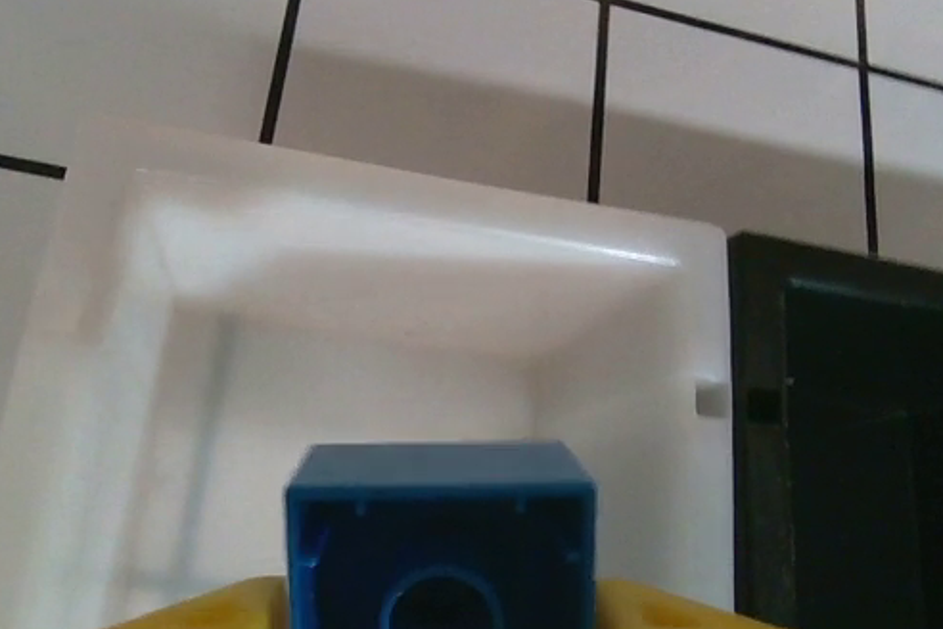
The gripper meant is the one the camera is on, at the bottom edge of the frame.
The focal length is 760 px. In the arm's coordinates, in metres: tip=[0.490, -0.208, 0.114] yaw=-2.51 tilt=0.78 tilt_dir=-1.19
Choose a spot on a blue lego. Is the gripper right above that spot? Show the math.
Blue lego: at (441, 557)
Where the gripper would land: (435, 616)
Gap right in the image ≈ -0.001 m
Gap up in the image ≈ 0.007 m
Image right, in the arm's axes = (cos(yaw), sin(yaw)) = (cos(-2.51), sin(-2.51)) = (-0.807, -0.590)
Image up, in the arm's axes = (-sin(yaw), cos(yaw)) = (0.590, -0.807)
Move = gap right * image right + gap up * image up = -0.001 * (-0.807, -0.590) + 0.007 * (0.590, -0.807) = (0.005, -0.005) m
Goal = tip + move = (0.490, -0.208) + (0.005, -0.005) = (0.495, -0.213) m
Length of the move = sqrt(0.005^2 + (-0.005)^2) = 0.007 m
Lined up (within 0.02 m)? 0.007 < 0.02, so yes
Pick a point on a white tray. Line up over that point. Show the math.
White tray: at (246, 305)
Where the gripper would land: (435, 616)
Gap right in the image ≈ -0.026 m
Gap up in the image ≈ 0.066 m
Image right, in the arm's axes = (cos(yaw), sin(yaw)) = (cos(-2.51), sin(-2.51)) = (-0.807, -0.590)
Image up, in the arm's axes = (-sin(yaw), cos(yaw)) = (0.590, -0.807)
Move = gap right * image right + gap up * image up = -0.026 * (-0.807, -0.590) + 0.066 * (0.590, -0.807) = (0.060, -0.038) m
Goal = tip + move = (0.490, -0.208) + (0.060, -0.038) = (0.550, -0.246) m
Length of the move = sqrt(0.060^2 + (-0.038)^2) = 0.071 m
Lined up to begin with (within 0.02 m)? 0.071 >= 0.02, so no
